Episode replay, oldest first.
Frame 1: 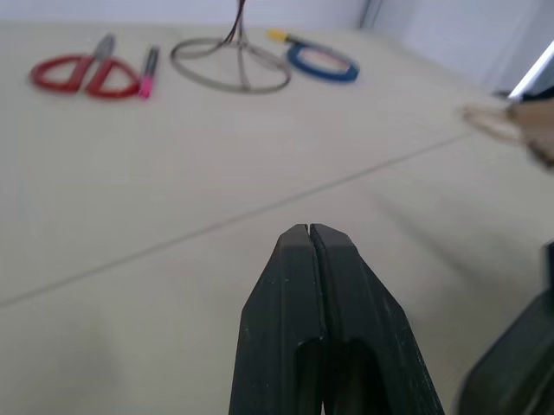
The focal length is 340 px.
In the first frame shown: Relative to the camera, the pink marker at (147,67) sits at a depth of 15.3 inches.
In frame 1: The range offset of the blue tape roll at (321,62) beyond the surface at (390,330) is 19.5 inches.
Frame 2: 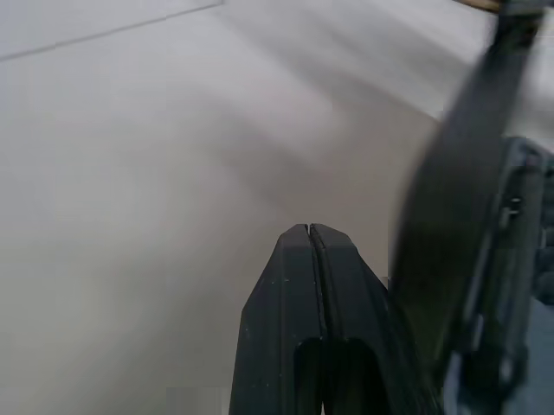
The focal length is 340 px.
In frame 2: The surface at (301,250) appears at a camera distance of 2.9 inches.
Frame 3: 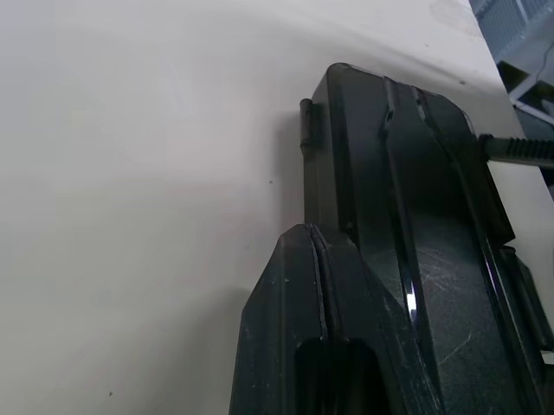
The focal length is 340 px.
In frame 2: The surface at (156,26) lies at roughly 8.5 inches from the camera.
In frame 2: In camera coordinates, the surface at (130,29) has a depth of 8.2 inches.
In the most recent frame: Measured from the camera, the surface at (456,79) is 9.8 inches away.
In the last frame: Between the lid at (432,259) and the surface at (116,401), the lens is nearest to the surface at (116,401).
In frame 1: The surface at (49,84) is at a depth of 12.7 inches.
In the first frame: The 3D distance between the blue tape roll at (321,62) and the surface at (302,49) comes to 1.8 inches.
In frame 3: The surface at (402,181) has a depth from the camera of 4.8 inches.
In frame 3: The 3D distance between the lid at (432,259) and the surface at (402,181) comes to 1.2 inches.
